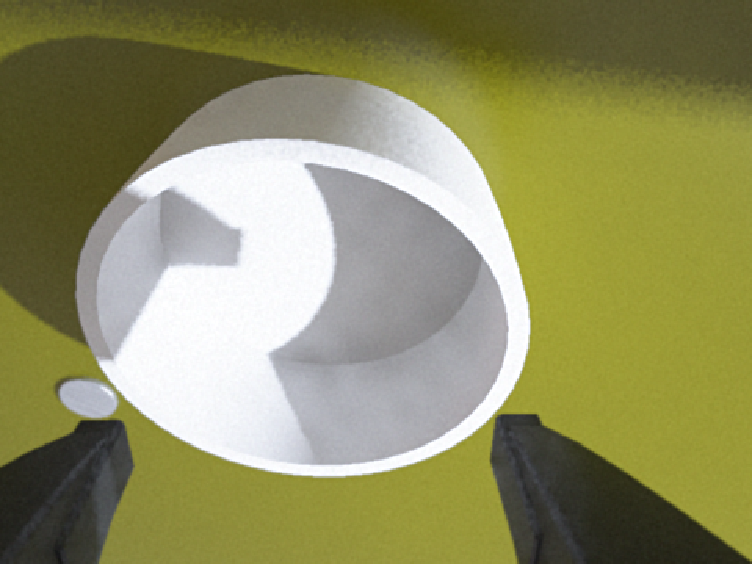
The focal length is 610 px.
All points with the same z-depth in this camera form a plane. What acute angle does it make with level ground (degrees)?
38 degrees
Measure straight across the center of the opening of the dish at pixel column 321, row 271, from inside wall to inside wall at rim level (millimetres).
88 mm
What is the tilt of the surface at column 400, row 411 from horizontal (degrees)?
87 degrees
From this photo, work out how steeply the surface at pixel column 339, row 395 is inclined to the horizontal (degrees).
86 degrees
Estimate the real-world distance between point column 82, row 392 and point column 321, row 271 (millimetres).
97 mm
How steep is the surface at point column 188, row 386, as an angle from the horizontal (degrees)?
87 degrees
